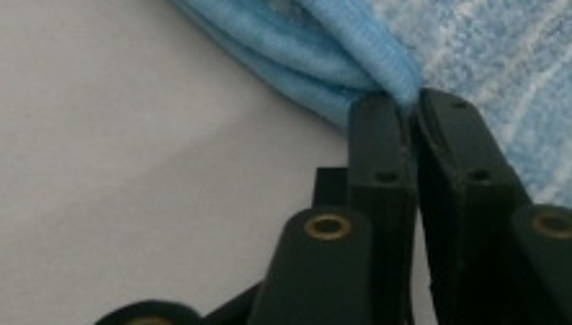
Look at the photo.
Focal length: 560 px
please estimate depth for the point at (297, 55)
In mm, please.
94 mm.
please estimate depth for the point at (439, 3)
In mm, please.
106 mm.
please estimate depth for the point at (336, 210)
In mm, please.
69 mm.
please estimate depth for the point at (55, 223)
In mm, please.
109 mm.
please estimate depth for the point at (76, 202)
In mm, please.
110 mm.
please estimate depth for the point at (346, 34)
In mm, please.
90 mm.
